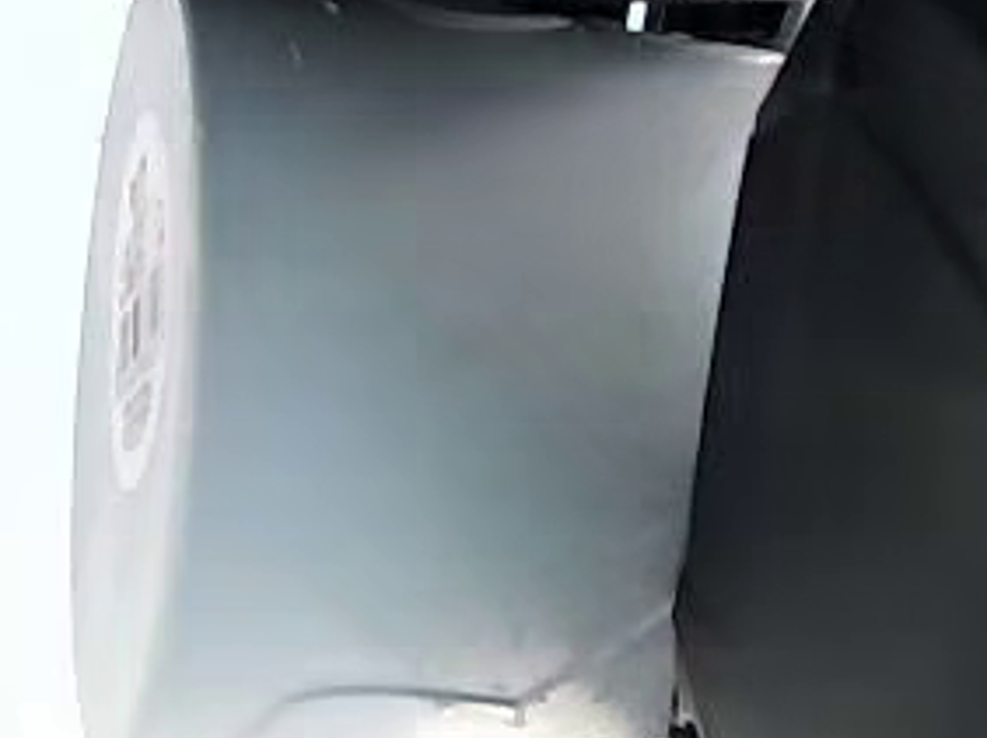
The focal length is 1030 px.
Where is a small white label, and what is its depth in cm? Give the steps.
Location: (141, 218)
Edge pixels: (136, 488), (146, 117)
Apparent size = √((146 - 136)² + (488 - 117)²) = 371 px
Physical size ≈ 2.9 cm
Depth = focal length × physical size / apparent size = 1030 × 2.9 / 371 = 8.1 cm
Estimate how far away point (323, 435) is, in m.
0.069
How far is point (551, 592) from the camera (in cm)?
7.3
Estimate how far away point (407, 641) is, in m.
0.071
